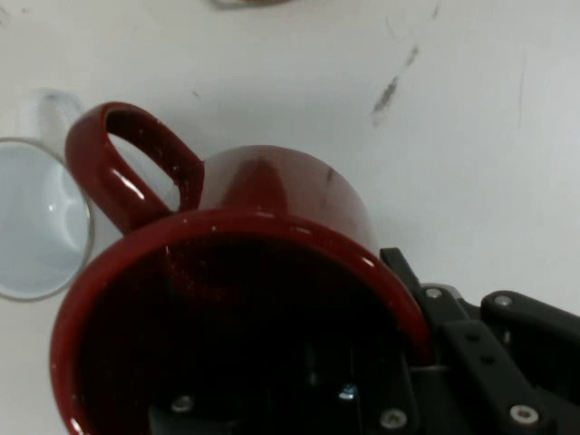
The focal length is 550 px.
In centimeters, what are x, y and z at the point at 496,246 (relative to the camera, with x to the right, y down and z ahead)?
(11.8, 1.7, 31.6)

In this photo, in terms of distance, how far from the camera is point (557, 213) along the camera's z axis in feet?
1.007

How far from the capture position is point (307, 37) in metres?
0.318

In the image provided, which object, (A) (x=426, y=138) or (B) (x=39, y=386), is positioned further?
(B) (x=39, y=386)

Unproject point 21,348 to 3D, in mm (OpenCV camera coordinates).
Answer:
(-190, 93, 391)

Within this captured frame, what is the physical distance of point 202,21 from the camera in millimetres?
330

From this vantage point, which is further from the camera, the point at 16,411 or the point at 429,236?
the point at 16,411

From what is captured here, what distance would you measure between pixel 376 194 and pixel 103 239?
0.178 m

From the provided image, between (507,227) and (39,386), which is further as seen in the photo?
(39,386)

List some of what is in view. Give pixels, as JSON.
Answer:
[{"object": "red mug", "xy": [271, 272]}]

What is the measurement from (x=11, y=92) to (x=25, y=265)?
0.114m

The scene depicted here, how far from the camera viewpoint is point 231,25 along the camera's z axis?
0.326 meters

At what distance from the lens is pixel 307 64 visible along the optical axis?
0.320m

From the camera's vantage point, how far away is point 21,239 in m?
0.357

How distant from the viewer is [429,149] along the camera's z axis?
31.4cm

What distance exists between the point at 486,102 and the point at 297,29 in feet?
0.374

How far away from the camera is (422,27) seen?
305 mm

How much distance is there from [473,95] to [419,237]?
0.086 meters
